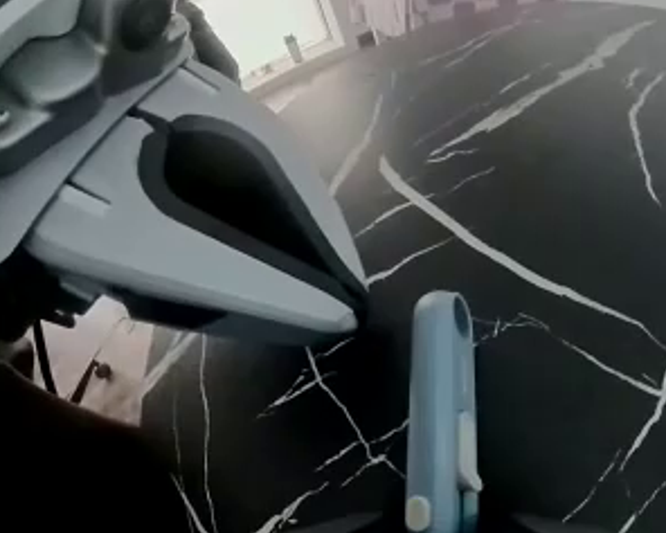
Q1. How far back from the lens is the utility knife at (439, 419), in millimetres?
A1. approx. 92 millimetres

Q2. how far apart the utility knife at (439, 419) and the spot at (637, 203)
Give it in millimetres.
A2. approx. 153 millimetres

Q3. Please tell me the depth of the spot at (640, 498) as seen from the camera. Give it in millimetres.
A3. approx. 63 millimetres

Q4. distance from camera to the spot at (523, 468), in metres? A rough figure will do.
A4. approx. 0.09 metres

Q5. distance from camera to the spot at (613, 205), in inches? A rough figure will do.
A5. approx. 5 inches

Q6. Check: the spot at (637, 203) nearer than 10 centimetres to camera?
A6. no

